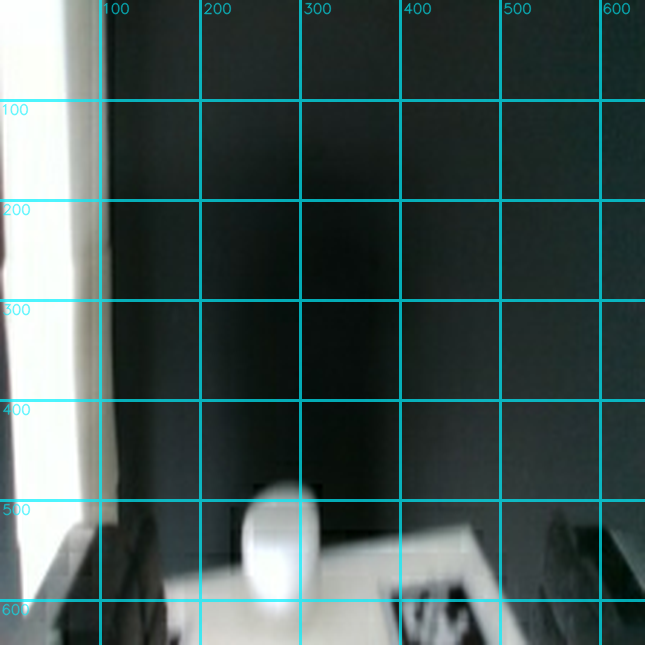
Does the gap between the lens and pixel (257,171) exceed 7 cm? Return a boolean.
True
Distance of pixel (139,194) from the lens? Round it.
17 cm
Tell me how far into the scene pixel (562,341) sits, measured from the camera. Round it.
19 cm
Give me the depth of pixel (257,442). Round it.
18 cm
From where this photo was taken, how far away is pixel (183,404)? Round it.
18 cm
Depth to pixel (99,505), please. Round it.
17 cm
